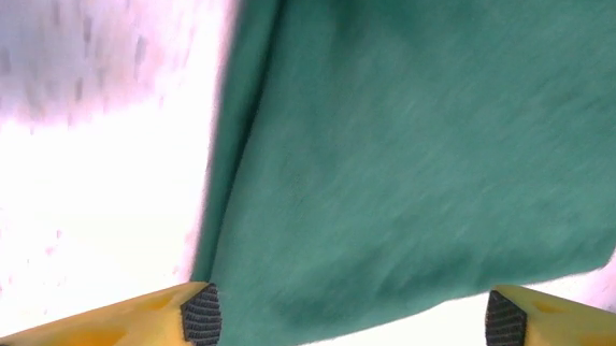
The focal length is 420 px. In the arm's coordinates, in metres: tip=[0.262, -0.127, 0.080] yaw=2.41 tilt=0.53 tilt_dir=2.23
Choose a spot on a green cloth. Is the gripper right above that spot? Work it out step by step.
Green cloth: pixel (430, 109)
Spot straight below the gripper: (257, 168)
Error right in the picture ≈ 0.071 m
Error up in the picture ≈ 0.005 m
Picture right, in the arm's axes = (cos(yaw), sin(yaw)) = (cos(2.41), sin(2.41)) = (-0.744, 0.668)
Picture up, in the arm's axes = (-sin(yaw), cos(yaw)) = (-0.668, -0.744)
Move = error right · picture right + error up · picture up = 0.071 · (-0.744, 0.668) + 0.005 · (-0.668, -0.744) = (-0.056, 0.044) m
Target = tip + move = (0.262, -0.127) + (-0.056, 0.044) = (0.206, -0.083) m
Length of the move = √((-0.056)² + 0.044²) = 0.071 m
Lined up (within 0.02 m)? 0.071 ≥ 0.02, so no
